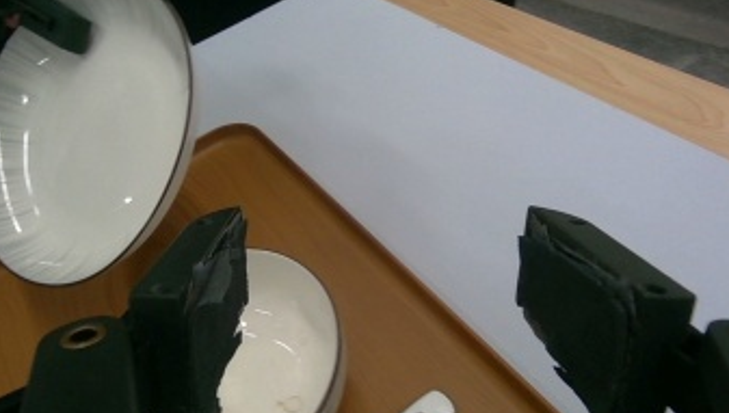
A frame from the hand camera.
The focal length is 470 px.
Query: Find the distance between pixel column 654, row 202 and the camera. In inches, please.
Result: 12.5 inches
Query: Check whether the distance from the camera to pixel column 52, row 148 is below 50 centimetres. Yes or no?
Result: yes
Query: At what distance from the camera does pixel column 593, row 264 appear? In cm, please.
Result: 7.8 centimetres
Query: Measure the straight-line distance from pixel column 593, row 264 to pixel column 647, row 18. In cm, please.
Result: 178.0 centimetres
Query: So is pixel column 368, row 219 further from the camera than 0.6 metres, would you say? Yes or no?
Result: no
